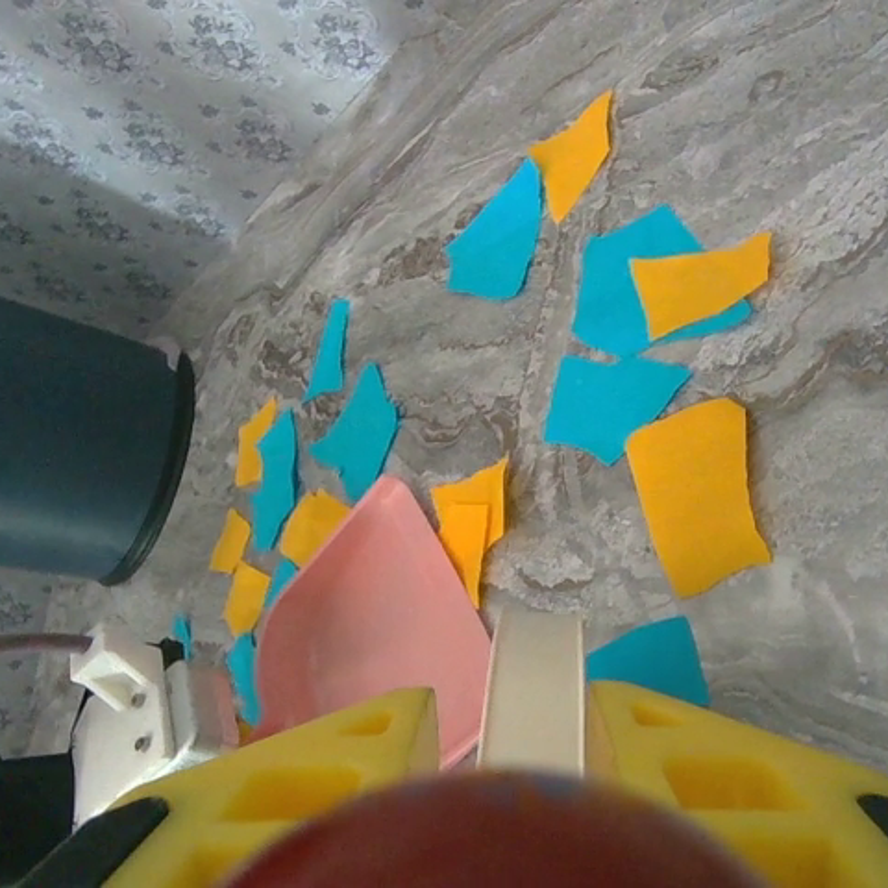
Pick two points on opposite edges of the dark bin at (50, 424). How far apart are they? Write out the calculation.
Physical size ≈ 21.3 cm
Edge pixels: (16, 567), (55, 317)
Size in pixels = √((55 − 16)² + (567 − 317)²) = 253 px
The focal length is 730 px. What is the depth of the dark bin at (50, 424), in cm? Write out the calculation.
Depth = focal length × physical size / size in pixels = 730 × 21.3 / 253 = 61.5 cm
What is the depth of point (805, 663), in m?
0.217
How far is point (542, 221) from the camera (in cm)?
35.9
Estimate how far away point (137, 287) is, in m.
0.736
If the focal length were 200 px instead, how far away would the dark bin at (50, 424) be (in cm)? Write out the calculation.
Depth = focal length × physical size / size in pixels = 200 × 21.3 / 253 = 16.8 cm
